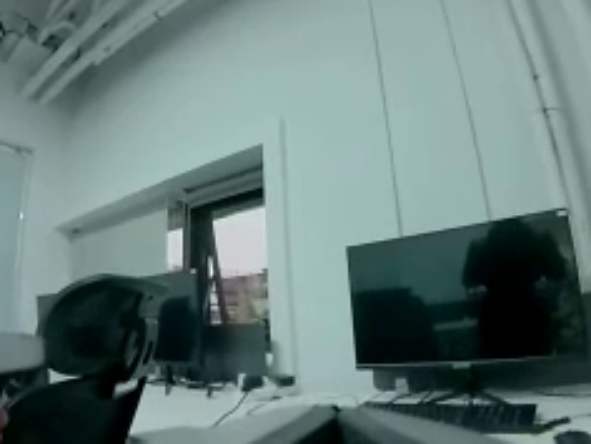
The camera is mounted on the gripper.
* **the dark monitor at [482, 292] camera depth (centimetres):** 92
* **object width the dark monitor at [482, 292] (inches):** 13
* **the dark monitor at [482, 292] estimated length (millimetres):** 607
